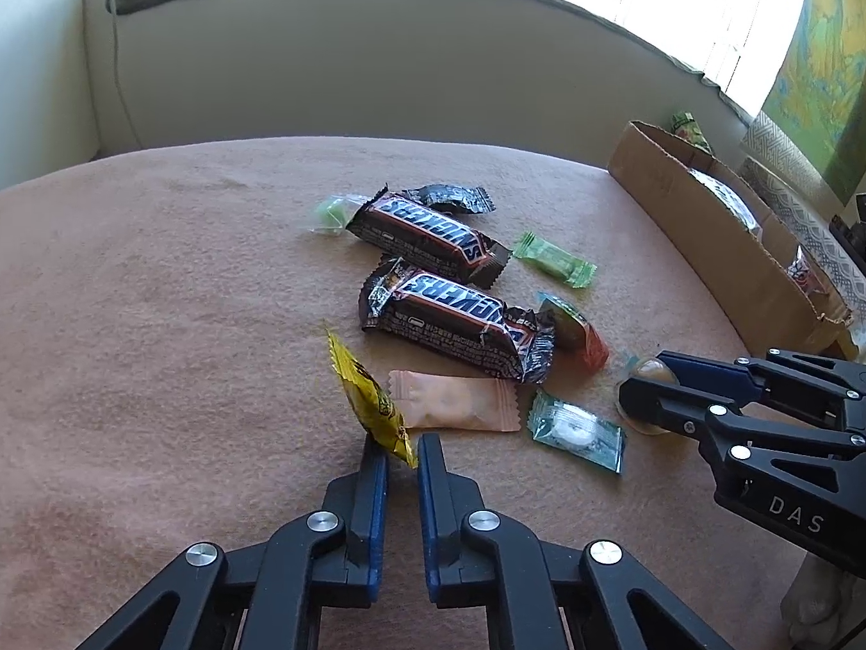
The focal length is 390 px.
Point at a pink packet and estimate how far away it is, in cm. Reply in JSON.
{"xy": [455, 402], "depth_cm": 14.1}
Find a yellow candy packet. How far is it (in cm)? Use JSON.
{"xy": [366, 399], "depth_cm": 10.2}
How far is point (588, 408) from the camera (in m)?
0.152
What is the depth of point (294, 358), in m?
0.145
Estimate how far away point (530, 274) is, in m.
0.202
